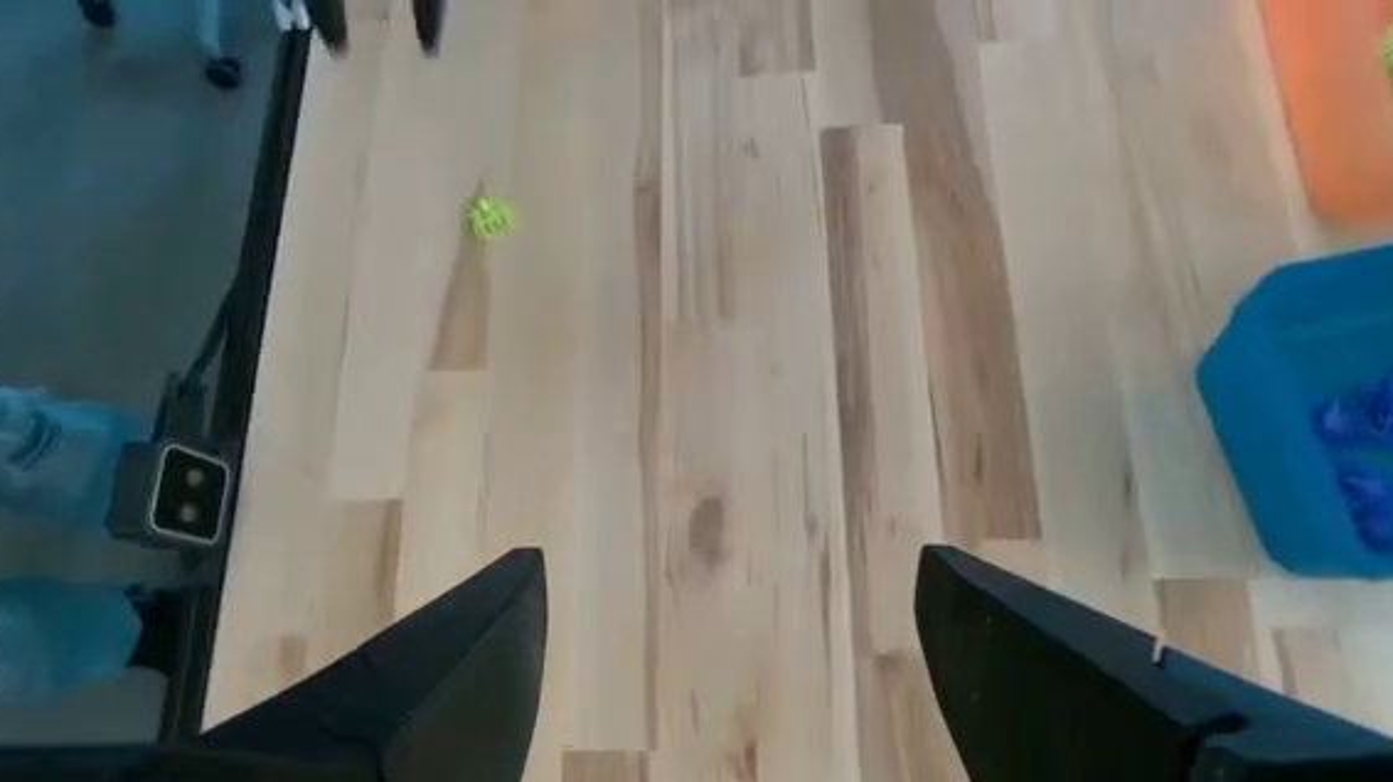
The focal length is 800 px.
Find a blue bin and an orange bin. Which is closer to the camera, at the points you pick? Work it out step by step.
Blue bin: pixel (1332, 328), depth ~ 36.3 cm
Orange bin: pixel (1349, 45), depth ~ 40.6 cm
Depths: 36.3 < 40.6
Closer: blue bin
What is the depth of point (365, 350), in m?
0.438
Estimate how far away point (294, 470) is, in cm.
42.2
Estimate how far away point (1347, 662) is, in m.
0.329
